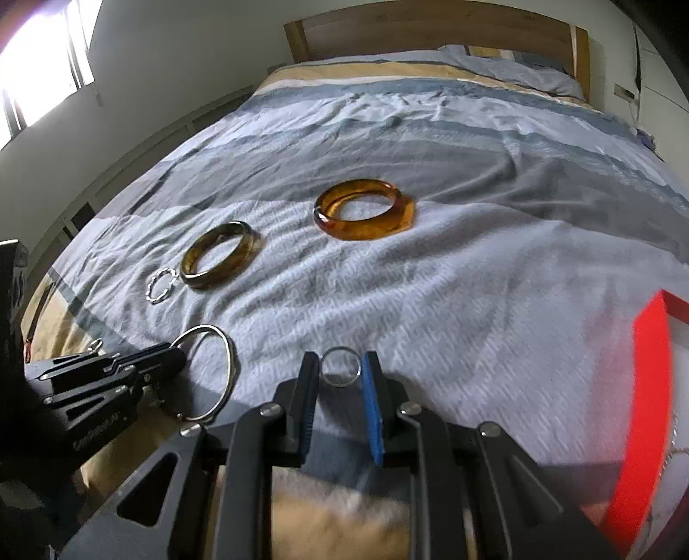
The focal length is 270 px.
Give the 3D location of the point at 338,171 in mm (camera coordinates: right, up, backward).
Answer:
(-2, 126, -263)

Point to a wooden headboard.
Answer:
[430, 30]

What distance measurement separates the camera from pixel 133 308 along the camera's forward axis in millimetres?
198

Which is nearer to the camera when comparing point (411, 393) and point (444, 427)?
point (444, 427)

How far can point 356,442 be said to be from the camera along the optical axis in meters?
0.10

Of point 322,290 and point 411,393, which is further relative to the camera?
point 322,290

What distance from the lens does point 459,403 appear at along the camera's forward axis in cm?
10.6

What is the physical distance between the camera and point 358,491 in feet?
0.29

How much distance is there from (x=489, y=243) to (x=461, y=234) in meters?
0.02

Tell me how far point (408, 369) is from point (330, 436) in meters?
0.05

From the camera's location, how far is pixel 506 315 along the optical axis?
129 mm

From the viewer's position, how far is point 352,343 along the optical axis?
5.41 inches

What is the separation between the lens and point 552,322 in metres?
0.12

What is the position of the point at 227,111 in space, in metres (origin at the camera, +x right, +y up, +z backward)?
(-0.791, 1.245, -1.417)

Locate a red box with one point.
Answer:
[650, 387]

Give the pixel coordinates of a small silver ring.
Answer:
[340, 351]

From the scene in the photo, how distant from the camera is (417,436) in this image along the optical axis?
0.219ft

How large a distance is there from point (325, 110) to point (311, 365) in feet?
1.89

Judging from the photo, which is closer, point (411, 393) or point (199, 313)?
point (411, 393)

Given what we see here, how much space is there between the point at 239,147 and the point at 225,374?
0.46 m
